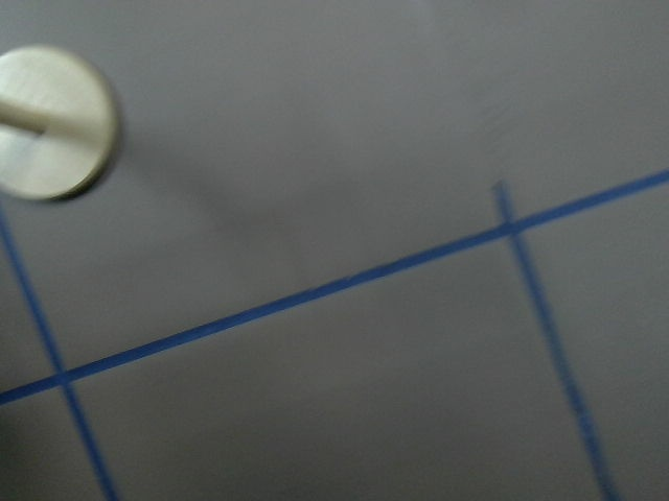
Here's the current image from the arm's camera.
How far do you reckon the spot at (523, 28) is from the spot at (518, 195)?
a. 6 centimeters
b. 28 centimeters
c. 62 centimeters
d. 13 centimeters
d. 13 centimeters
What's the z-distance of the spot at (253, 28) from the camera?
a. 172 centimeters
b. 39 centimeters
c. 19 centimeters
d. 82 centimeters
b. 39 centimeters
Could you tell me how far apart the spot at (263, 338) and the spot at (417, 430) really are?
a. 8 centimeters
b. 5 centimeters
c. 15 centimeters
c. 15 centimeters
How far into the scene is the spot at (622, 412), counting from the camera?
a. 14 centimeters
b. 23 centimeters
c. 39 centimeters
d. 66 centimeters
c. 39 centimeters
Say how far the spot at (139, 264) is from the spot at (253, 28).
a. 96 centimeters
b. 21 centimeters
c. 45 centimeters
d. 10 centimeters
b. 21 centimeters
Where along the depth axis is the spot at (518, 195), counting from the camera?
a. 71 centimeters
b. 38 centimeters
b. 38 centimeters
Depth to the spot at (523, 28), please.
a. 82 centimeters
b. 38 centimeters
b. 38 centimeters
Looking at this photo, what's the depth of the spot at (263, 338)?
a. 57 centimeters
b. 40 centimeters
b. 40 centimeters
